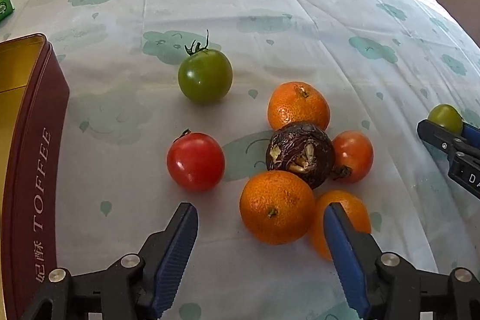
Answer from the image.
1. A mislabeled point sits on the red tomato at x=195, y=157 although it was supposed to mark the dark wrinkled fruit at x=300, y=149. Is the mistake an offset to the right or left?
left
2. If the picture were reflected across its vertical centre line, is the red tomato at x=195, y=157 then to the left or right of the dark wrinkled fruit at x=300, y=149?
right
